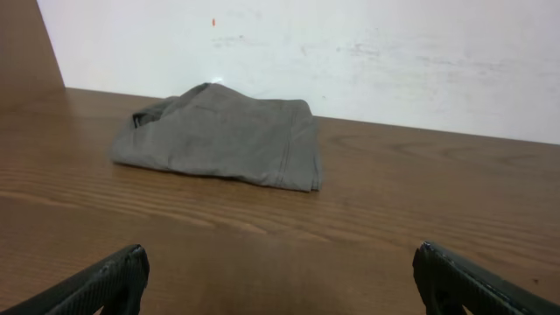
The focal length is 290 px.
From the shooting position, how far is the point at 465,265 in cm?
7.6

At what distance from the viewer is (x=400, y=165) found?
467 mm

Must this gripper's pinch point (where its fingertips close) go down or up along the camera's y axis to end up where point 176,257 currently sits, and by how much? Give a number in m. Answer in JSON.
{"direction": "down", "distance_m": 0.067}

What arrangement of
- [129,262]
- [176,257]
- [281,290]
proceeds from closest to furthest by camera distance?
[129,262]
[281,290]
[176,257]

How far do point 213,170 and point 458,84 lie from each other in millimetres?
485

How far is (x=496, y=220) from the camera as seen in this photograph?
1.225 feet

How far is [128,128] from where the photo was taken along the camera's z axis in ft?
1.37

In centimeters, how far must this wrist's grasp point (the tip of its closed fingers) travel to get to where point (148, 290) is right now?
21.6

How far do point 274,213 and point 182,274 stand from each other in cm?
12.4

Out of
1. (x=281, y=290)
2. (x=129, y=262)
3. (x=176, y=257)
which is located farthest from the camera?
(x=176, y=257)

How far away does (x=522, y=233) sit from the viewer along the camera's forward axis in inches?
14.05

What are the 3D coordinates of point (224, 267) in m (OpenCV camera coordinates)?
(-0.057, 0.108, 0.280)

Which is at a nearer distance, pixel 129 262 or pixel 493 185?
pixel 129 262

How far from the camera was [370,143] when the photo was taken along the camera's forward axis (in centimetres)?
52.1

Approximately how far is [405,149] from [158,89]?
51.4 cm

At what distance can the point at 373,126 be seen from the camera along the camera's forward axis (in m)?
0.59

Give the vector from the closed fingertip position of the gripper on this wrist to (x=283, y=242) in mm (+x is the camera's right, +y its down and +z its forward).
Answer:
(3, 60, 217)

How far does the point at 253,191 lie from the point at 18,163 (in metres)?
0.33

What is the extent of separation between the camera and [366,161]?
469 mm

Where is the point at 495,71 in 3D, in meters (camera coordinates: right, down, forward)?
(0.398, -0.162, 0.523)

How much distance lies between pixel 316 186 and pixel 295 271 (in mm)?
127

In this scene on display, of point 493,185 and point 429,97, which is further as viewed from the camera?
point 429,97

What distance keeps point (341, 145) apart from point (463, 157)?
0.728ft

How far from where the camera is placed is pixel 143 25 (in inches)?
21.25

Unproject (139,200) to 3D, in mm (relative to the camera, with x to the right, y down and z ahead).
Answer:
(-176, 53, 349)

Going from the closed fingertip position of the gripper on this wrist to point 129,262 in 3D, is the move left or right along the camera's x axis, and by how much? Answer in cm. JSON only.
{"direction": "left", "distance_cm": 4.4}

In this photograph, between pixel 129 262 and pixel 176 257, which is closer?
pixel 129 262
